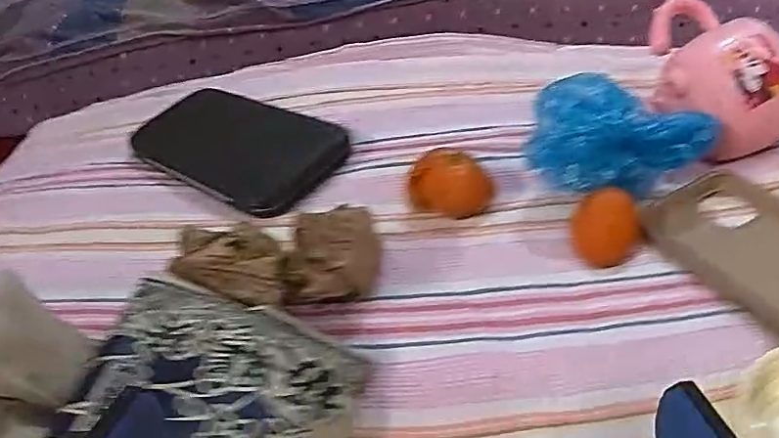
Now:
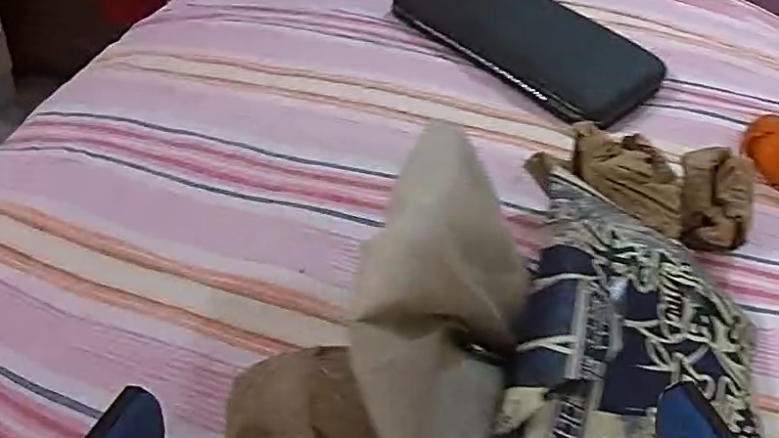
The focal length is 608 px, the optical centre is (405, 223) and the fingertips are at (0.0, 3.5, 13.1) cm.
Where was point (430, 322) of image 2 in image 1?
out of view
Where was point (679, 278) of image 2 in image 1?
[230, 340]
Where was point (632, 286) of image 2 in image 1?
[162, 357]
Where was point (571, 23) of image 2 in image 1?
[267, 121]
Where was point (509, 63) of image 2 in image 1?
[204, 175]
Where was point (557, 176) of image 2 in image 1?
[151, 278]
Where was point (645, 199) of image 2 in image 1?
[238, 276]
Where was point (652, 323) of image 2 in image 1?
[186, 383]
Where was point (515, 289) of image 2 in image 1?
[66, 372]
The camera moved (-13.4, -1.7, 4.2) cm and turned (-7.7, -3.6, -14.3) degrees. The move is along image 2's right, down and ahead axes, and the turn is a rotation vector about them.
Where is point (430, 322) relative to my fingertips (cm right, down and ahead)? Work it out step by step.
Match in image 1: out of view, so can't triangulate
Depth ≈ 11.9 cm
Right of the camera = (x - centre x) · depth / focal length = (430 - 405) · 11.9 / 608 = 0.5 cm
Down from the camera = (y - centre y) · depth / focal length = (322 - 223) · 11.9 / 608 = 1.9 cm
From the fingertips = (right, down, depth) - fingertips = (0.5, 1.9, 11.9) - (0.0, 3.5, 13.1) = (0.5, -1.6, -1.2) cm
Between the fingers? maybe
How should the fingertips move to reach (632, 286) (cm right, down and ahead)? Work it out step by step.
Match in image 1: (162, 357)
Lens distortion: too large to triangulate
Depth ≈ 15.5 cm
Right of the camera ≈ 6.1 cm
Down from the camera ≈ 1.7 cm
From the fingertips = (right, down, depth) - fingertips = (6.1, 1.7, 15.5) - (0.0, 3.5, 13.1) = (6.1, -1.8, 2.4) cm
Between the fingers? no
